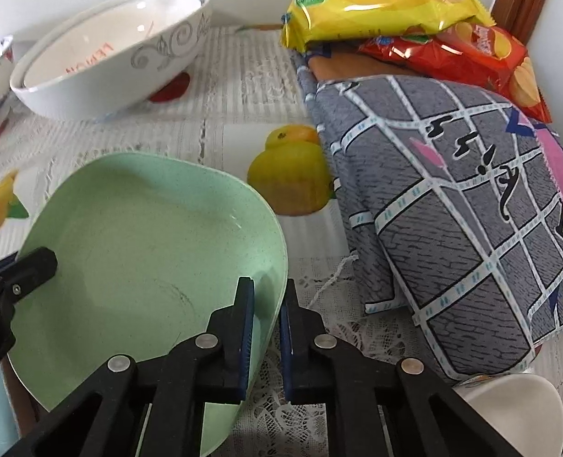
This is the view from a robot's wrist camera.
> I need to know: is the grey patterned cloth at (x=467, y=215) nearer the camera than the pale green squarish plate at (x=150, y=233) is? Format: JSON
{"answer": true}
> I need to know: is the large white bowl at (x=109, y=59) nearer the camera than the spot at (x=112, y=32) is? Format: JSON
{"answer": true}
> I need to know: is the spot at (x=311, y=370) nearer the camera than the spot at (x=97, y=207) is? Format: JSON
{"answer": true}
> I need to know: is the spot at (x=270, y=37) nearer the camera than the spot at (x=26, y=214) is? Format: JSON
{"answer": false}
